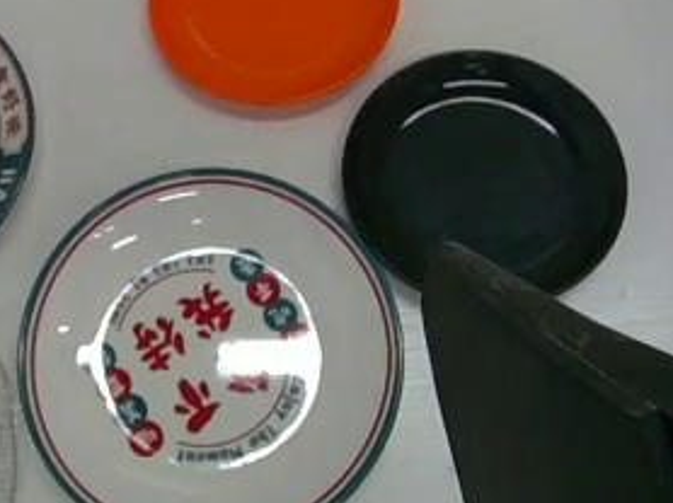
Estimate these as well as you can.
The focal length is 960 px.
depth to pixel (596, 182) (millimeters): 543
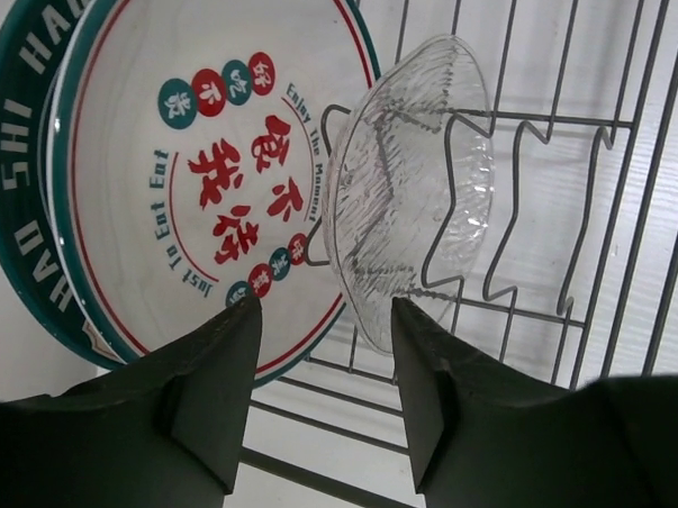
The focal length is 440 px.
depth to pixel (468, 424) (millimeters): 62
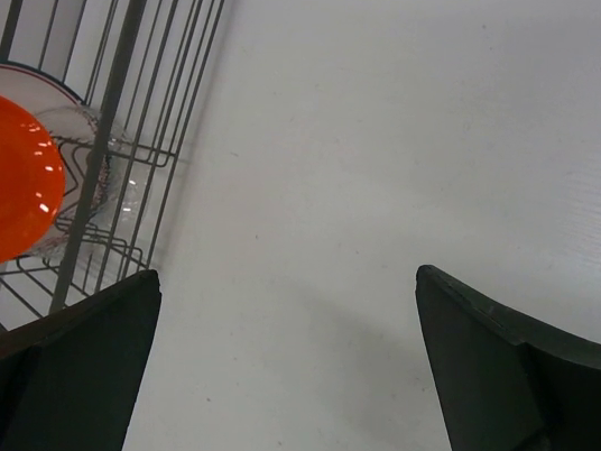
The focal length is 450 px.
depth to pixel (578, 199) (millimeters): 235
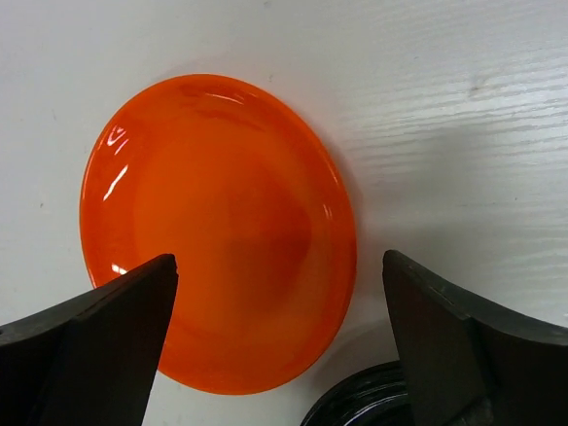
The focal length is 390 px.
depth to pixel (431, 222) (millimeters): 153
